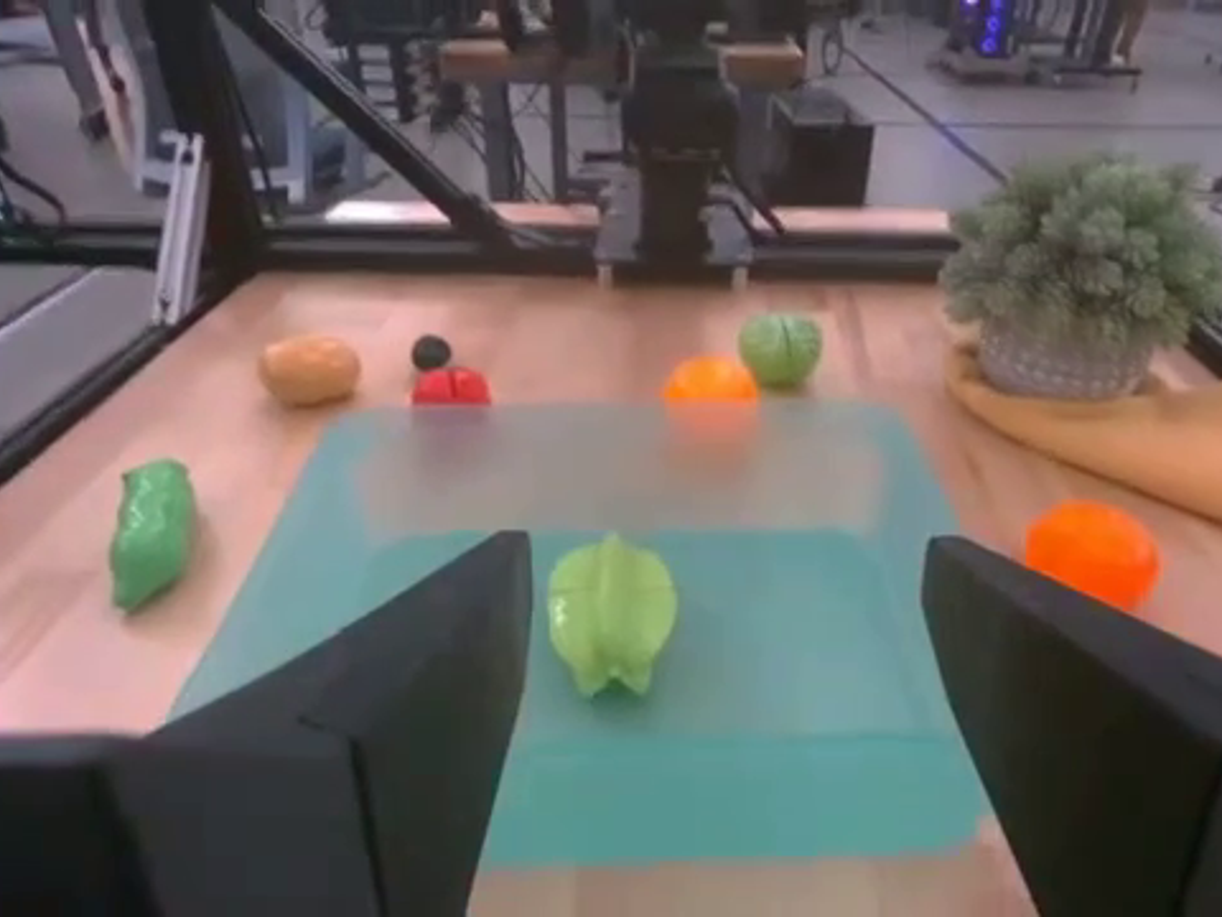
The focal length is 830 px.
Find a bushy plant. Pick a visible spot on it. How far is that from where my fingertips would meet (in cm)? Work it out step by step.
Where the fingertips would meet: at (732, 594), depth: about 10.9 cm
Bushy plant: at (1093, 258), depth: about 41.0 cm
Forward = object depth - fingertip depth = 41.0 - 10.9 = 30.1 cm
Right of the fingertips: about 21.0 cm
Down from the fingertips: about -11.6 cm
Total distance = sqrt(forward^2 + right^2 + down^2) = sqrt(30.1^2 + 21.0^2 + (-11.6)^2) = 38.5 cm
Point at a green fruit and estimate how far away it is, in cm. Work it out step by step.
Pixel: (782, 340)
Opposite edges: (739, 350), (821, 350)
Size in the image = 821 - 739 = 82 px
Real size: about 4.9 cm
Depth = focal length * real size / size in the image = 830 * 4.9 / 82 = 49.6 cm
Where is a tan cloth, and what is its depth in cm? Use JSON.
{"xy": [1195, 444], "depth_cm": 42.3}
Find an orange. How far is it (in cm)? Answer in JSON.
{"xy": [1093, 548], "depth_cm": 34.9}
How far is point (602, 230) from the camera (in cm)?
67.0
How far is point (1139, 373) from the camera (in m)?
0.447
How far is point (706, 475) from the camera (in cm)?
39.0
